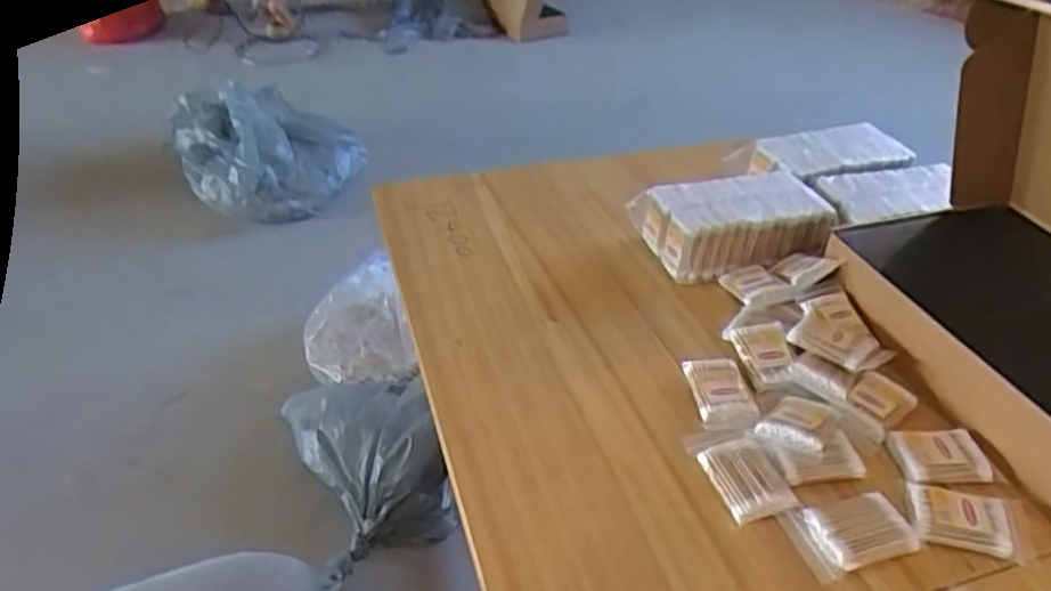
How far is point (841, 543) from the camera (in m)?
0.596
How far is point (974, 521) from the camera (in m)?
0.603
